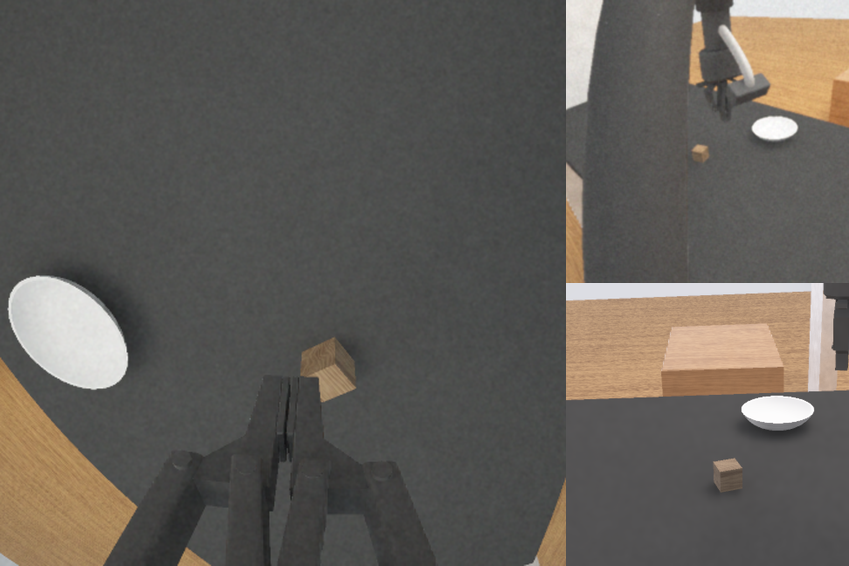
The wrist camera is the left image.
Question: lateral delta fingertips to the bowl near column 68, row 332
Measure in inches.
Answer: 8.5in left

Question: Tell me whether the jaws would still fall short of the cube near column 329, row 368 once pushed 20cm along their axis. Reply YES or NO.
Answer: NO

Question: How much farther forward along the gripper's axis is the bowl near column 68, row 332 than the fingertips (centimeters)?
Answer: 15.6cm

